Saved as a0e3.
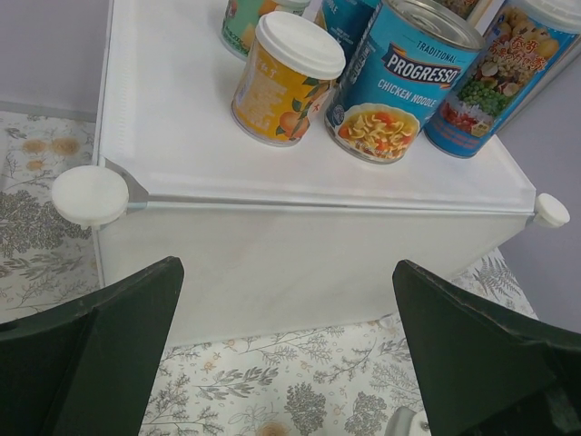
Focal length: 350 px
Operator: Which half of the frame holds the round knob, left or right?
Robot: left
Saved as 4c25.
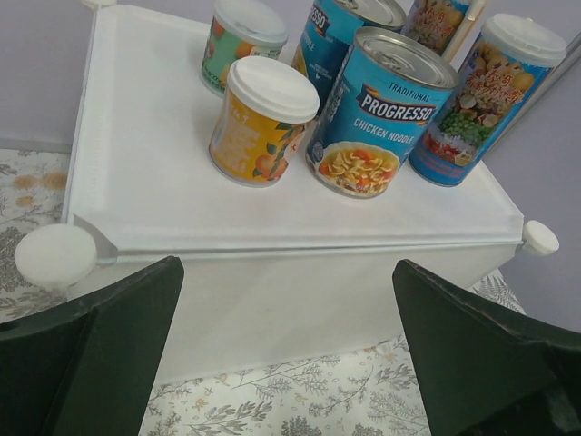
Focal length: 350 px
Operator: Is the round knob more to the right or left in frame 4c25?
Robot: left
